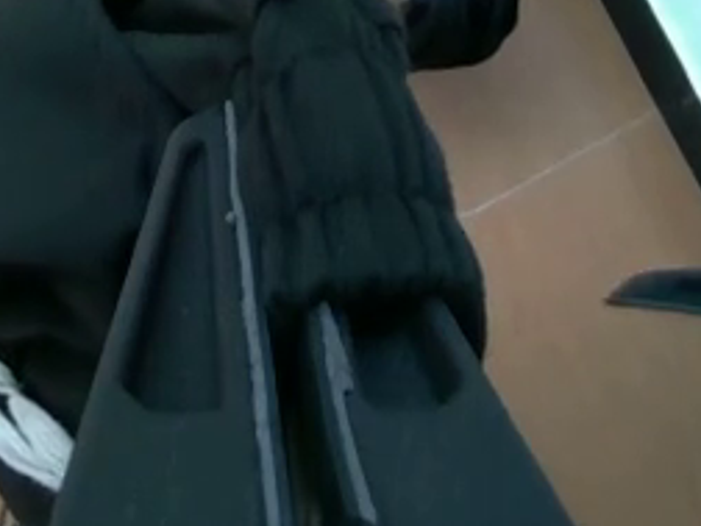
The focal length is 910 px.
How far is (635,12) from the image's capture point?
187.4 cm

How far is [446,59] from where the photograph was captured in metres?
1.42

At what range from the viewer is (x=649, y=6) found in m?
1.85

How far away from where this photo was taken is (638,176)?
1870 mm

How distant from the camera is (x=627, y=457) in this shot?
1.76m

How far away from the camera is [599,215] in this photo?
1816 mm

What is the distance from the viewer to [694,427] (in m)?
1.83

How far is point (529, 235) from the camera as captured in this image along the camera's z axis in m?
1.74
